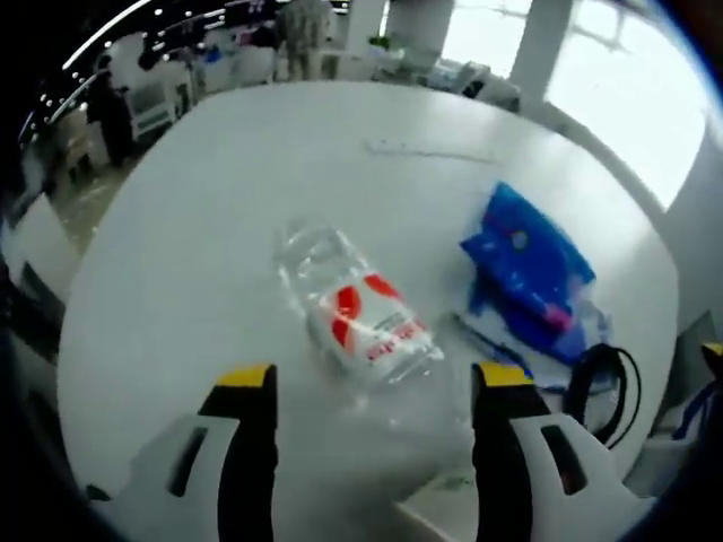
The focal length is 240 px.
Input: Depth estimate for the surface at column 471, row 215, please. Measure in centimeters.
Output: 25.8
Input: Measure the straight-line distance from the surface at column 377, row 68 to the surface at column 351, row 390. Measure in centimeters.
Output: 313.9
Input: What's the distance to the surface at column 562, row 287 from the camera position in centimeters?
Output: 15.9
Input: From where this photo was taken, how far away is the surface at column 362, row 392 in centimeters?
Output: 13.6
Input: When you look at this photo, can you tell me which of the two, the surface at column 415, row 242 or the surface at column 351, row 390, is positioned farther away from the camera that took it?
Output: surface at column 415, row 242
